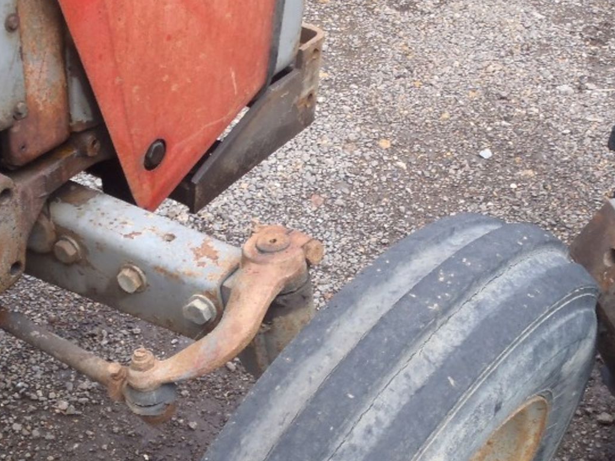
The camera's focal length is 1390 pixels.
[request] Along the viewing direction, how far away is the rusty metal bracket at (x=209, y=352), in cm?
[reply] 134 centimeters
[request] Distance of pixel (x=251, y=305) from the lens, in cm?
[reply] 136 centimeters
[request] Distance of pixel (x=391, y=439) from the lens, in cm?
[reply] 124 centimeters
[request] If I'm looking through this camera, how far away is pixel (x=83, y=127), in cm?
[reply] 149 centimeters
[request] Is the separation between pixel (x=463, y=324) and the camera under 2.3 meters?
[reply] yes
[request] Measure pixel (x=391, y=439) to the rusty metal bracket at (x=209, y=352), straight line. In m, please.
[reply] 0.21 meters
